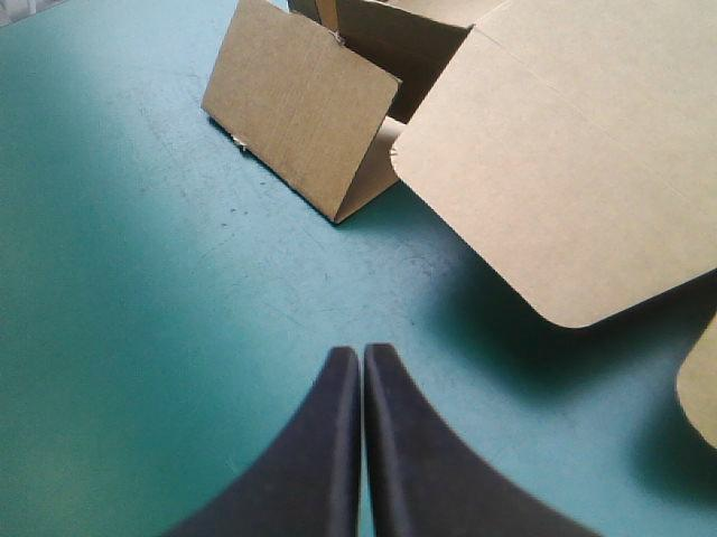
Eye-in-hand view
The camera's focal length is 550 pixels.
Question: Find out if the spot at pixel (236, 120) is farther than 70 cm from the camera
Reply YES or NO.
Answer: NO.

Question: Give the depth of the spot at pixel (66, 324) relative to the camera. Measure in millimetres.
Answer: 346 mm from the camera.

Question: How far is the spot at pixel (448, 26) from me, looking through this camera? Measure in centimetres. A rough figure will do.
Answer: It's 32 cm away.

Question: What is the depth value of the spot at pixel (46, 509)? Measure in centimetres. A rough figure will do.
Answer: Somewhere near 28 cm.

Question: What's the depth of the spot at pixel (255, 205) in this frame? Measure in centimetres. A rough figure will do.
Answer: The camera is 39 cm from the spot at pixel (255, 205).

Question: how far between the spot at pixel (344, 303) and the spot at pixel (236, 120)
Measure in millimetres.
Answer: They're about 190 mm apart.

